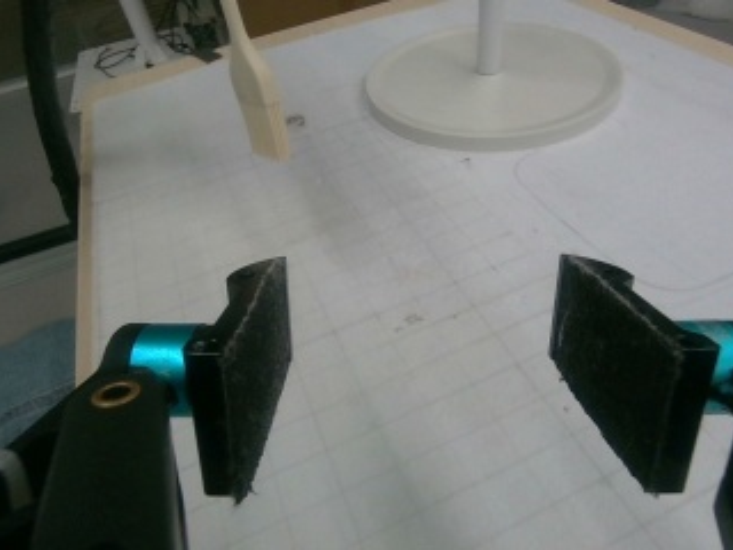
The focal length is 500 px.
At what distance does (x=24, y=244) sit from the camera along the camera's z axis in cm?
136.8

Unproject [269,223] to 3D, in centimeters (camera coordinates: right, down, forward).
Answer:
(-6.3, -3.4, 32.6)

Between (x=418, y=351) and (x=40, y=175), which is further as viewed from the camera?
(x=40, y=175)

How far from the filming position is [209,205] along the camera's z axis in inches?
13.78

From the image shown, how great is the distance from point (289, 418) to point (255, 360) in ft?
0.49

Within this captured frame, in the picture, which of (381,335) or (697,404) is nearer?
(697,404)

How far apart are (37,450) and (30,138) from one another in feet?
7.47

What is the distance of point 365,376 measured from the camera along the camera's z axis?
23.5cm

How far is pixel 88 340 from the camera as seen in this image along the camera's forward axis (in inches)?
10.92

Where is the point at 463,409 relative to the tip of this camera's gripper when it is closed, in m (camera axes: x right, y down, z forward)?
(0.033, 0.052, 0.105)

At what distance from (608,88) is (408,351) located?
274mm

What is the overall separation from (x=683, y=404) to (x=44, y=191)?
1911mm

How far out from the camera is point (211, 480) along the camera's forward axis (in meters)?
0.07

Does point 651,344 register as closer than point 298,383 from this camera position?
Yes

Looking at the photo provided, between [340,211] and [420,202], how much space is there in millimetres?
52

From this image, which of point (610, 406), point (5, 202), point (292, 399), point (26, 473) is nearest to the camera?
point (26, 473)

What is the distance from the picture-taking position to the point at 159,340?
7.7cm

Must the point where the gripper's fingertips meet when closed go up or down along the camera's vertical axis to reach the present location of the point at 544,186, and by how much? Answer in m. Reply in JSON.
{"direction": "up", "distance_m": 0.063}

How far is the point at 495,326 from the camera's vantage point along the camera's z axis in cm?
24.6

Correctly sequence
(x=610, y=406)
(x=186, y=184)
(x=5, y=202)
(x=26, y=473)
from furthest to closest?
(x=5, y=202), (x=186, y=184), (x=610, y=406), (x=26, y=473)

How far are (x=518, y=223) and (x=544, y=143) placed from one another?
8.6cm

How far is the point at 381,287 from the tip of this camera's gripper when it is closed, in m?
0.16

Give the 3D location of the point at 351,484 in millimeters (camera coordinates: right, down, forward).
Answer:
(-6, 85, 201)

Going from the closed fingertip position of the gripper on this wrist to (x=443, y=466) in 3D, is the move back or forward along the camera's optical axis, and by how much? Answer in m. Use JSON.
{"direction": "forward", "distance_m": 0.089}

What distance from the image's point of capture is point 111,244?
334 millimetres

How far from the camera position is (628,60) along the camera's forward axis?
1.380 feet

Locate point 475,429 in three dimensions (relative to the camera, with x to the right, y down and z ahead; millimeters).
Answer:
(46, 66, 210)
